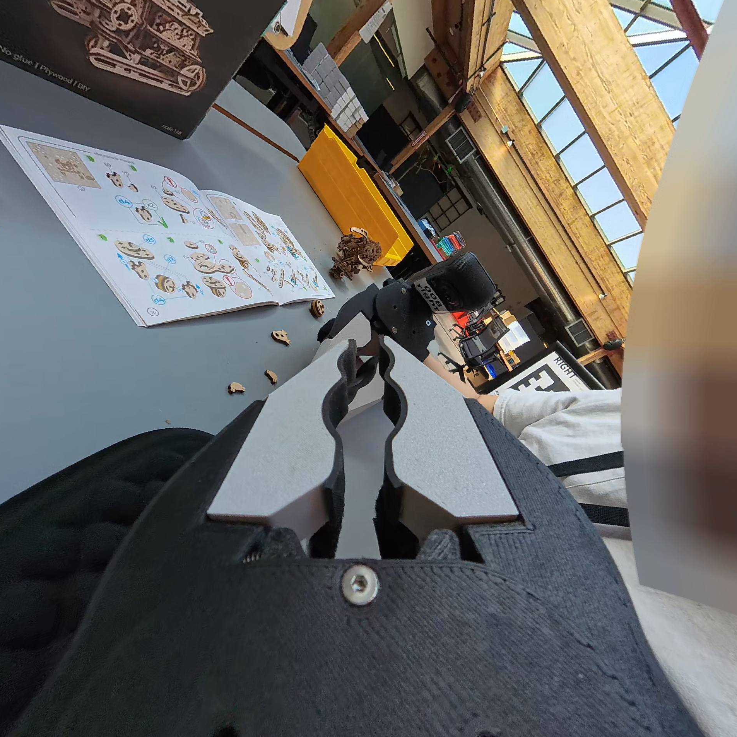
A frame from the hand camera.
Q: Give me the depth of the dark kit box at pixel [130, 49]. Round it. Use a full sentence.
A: Seen from the camera, the dark kit box at pixel [130, 49] lies at a depth of 25 cm.
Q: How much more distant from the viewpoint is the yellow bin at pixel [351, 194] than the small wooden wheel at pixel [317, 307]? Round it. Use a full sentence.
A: Compared with the small wooden wheel at pixel [317, 307], the yellow bin at pixel [351, 194] is farther from the lens by 30 cm.
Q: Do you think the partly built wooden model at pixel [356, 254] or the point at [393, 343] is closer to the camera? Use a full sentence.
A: Between the partly built wooden model at pixel [356, 254] and the point at [393, 343], the one that comes first in depth is the point at [393, 343].
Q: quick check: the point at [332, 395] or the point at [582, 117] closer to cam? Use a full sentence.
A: Of the point at [332, 395] and the point at [582, 117], the shallower in depth is the point at [332, 395].
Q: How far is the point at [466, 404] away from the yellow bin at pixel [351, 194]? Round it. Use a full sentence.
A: The straight-line distance between the point at [466, 404] and the yellow bin at pixel [351, 194] is 70 cm.
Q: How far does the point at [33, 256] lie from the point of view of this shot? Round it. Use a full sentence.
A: Looking through the camera, the point at [33, 256] is about 16 cm away.
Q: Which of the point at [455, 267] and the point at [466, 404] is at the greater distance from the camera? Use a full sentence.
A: Comparing the point at [466, 404] and the point at [455, 267], the more distant object is the point at [455, 267].
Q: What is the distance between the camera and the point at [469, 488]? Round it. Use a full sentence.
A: From where the picture was taken, the point at [469, 488] is about 7 cm away.
